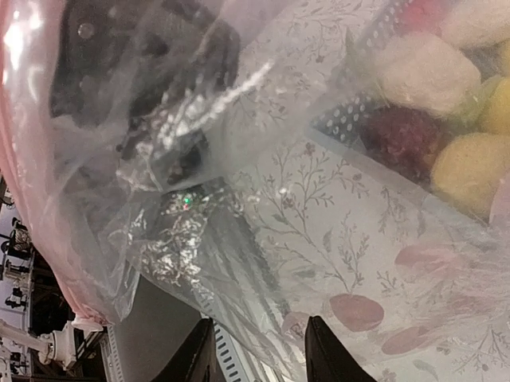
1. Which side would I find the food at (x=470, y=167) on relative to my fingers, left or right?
right
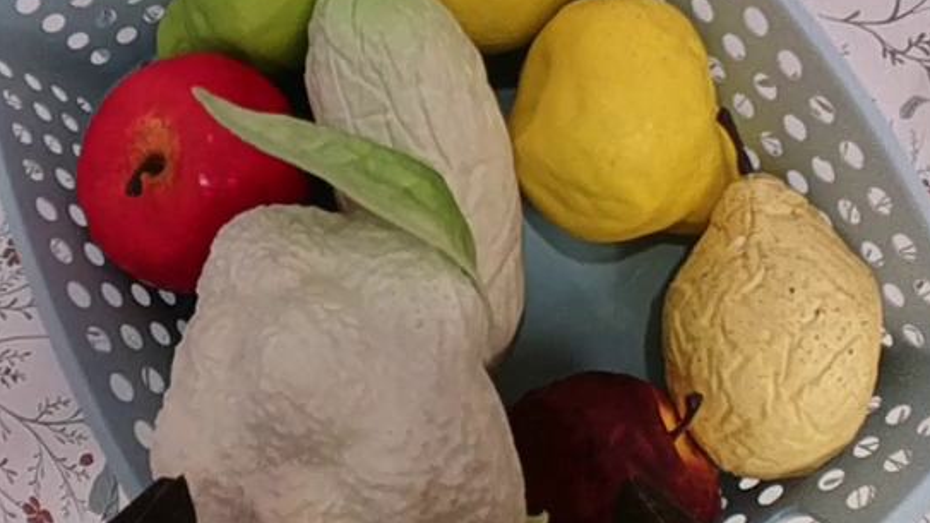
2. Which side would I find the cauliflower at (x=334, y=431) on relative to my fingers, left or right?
left
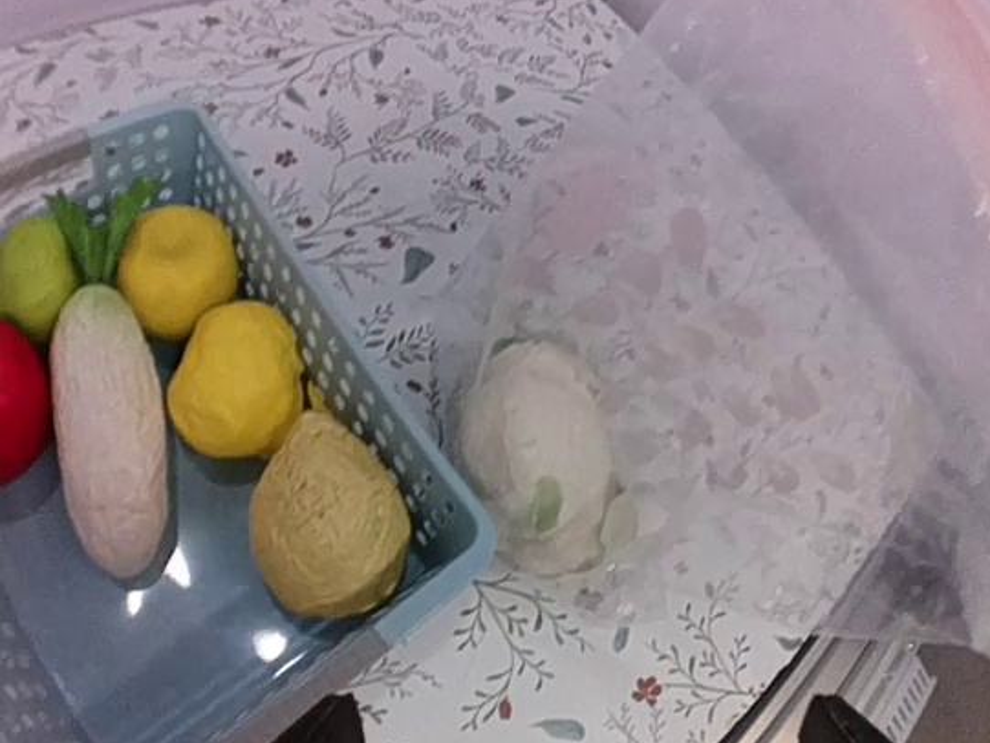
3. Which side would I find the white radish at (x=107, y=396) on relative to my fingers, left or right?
left
